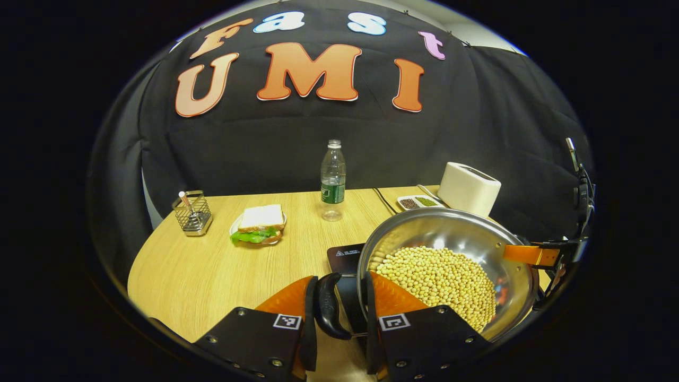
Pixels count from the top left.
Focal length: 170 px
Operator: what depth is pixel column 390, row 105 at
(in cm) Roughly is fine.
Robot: 53 cm
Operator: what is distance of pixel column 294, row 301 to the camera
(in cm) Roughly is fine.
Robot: 9 cm
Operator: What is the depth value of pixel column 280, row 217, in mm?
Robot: 387 mm
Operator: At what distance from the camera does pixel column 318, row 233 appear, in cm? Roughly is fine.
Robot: 40 cm
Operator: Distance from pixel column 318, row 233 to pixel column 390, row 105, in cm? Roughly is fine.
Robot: 56 cm
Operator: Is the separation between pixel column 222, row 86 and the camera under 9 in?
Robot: no
